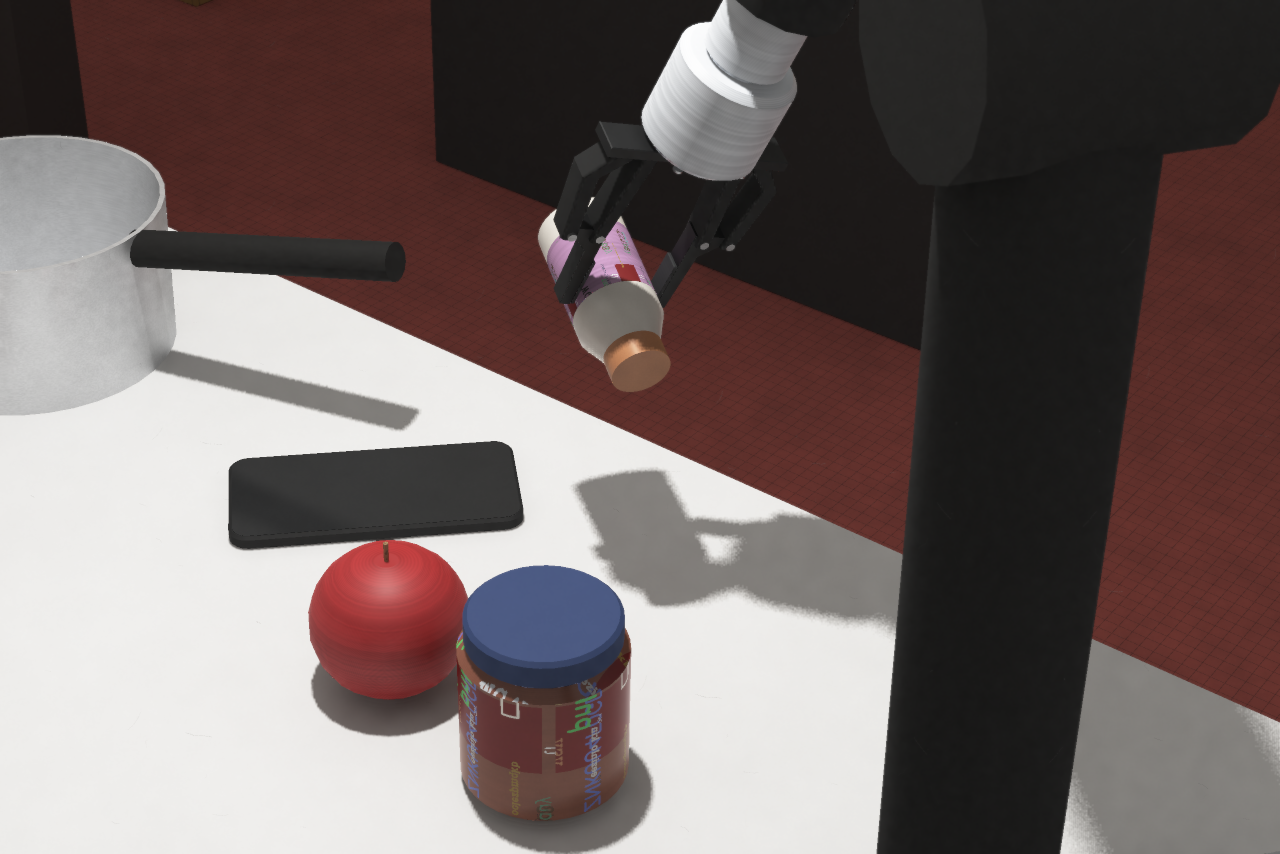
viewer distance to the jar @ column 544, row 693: 0.956 m
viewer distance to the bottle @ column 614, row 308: 1.060 m
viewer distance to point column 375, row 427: 1.262 m
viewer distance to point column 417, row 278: 2.775 m
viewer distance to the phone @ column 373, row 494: 1.194 m
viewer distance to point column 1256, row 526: 2.374 m
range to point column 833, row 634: 1.116 m
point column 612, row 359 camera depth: 1.056 m
